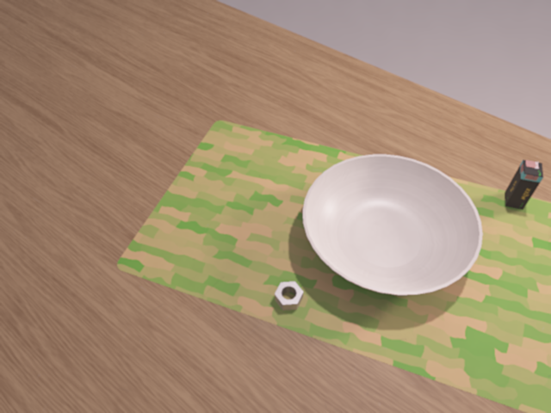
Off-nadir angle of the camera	39 degrees
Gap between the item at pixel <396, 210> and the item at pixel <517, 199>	2.6 inches
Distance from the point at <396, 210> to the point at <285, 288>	6.9 inches
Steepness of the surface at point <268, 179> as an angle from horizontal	0 degrees
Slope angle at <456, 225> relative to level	44 degrees
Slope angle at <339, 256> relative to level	33 degrees
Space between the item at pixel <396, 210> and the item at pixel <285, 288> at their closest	1.5 inches
